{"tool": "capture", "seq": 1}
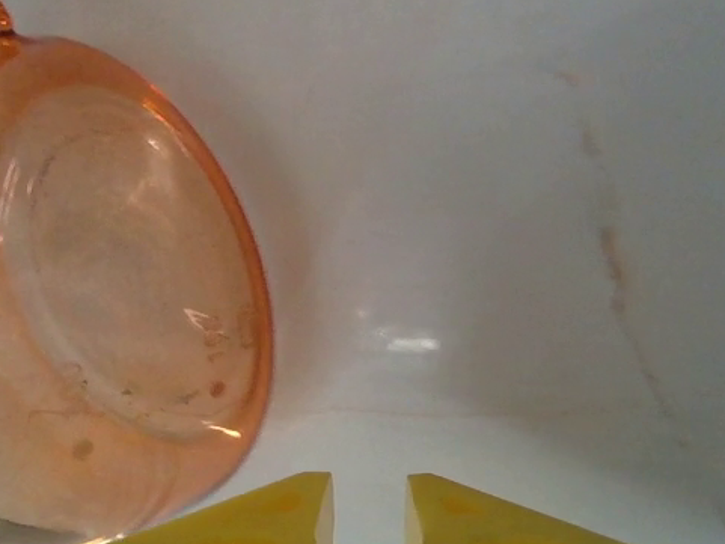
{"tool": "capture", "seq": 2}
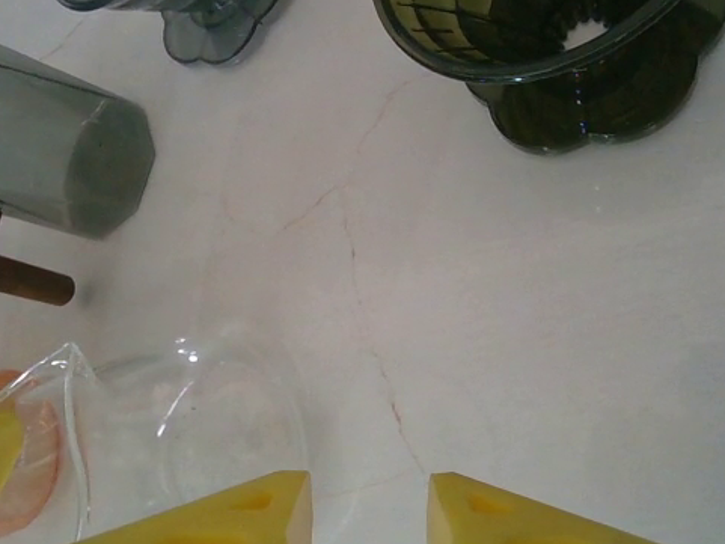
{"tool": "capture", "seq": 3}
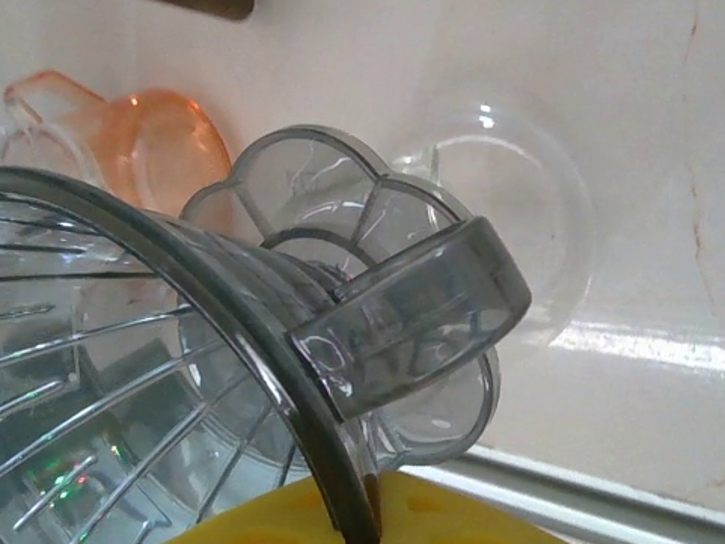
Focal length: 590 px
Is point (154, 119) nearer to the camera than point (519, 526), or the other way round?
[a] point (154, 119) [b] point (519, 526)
b
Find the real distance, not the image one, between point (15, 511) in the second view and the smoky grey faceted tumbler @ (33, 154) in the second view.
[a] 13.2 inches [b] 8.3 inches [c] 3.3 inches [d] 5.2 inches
b
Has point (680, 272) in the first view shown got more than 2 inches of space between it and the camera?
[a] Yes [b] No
a
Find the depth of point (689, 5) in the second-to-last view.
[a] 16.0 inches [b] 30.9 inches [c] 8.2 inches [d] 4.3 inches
c
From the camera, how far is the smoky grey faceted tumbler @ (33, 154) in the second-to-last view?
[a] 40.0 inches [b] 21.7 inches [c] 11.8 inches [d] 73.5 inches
c
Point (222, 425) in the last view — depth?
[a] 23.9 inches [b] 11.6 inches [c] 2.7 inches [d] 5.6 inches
d
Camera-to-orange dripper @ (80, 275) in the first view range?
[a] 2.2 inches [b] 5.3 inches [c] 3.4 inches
b
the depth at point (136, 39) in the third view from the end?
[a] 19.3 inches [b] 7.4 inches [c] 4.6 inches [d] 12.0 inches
c
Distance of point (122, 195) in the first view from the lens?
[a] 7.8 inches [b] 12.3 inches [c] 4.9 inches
c
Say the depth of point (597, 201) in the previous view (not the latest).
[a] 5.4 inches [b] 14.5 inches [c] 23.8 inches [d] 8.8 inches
d
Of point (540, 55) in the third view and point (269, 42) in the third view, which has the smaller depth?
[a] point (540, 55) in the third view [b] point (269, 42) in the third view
a
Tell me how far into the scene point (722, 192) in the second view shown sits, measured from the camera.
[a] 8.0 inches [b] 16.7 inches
a
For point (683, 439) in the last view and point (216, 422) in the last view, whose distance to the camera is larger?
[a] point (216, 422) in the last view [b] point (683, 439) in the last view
b
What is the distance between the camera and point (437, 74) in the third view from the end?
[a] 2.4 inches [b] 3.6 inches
b
